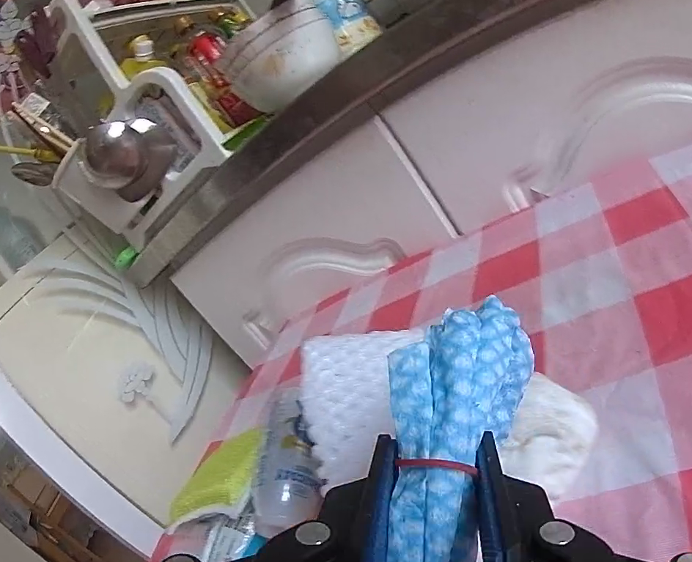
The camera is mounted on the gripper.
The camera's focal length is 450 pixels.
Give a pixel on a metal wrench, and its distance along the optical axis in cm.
I can't find the metal wrench in this picture.

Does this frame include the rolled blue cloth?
Yes

